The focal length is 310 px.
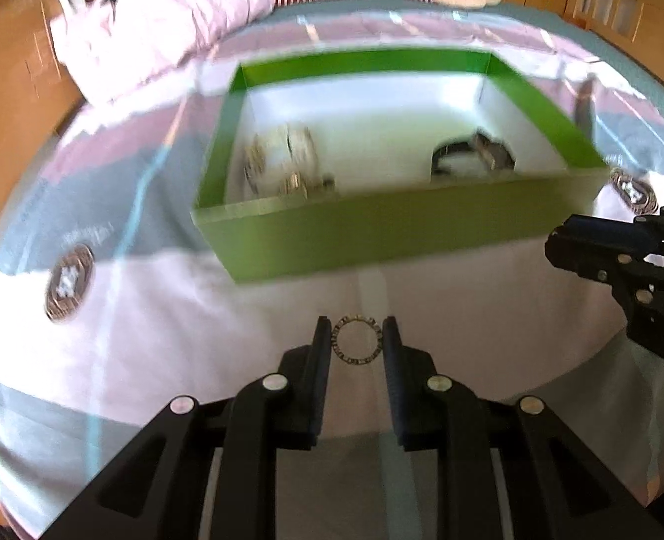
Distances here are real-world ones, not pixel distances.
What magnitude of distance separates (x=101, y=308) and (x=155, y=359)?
7.9 cm

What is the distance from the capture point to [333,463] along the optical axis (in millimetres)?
144

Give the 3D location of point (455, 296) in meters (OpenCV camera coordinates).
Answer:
(0.079, 0.018, 0.187)

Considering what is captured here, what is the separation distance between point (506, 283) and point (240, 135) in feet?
0.800

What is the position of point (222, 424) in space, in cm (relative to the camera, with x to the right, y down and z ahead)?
(-3.1, 4.3, 7.3)

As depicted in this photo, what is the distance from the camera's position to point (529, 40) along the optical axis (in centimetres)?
46.4

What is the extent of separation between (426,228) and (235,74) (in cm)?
21.7

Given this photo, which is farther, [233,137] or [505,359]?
[233,137]

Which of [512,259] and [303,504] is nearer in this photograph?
[303,504]

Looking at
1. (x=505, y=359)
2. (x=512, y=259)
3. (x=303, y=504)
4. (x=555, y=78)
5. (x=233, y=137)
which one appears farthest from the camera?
(x=555, y=78)

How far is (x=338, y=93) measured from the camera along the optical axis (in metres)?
0.282

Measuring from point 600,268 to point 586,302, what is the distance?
3.97 inches

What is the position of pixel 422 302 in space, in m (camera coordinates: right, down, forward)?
(0.057, 0.021, 0.187)

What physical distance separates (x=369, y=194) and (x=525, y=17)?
1.198m

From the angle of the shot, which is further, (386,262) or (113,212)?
(113,212)

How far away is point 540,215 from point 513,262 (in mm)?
40

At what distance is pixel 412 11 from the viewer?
534mm

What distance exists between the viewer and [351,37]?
437 millimetres

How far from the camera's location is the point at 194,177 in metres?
0.262

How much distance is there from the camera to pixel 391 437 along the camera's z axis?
0.148 metres

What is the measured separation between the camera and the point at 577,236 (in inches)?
4.56

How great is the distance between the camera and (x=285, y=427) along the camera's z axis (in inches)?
2.79

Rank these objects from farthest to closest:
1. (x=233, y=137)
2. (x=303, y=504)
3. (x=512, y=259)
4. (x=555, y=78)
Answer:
(x=555, y=78), (x=233, y=137), (x=512, y=259), (x=303, y=504)
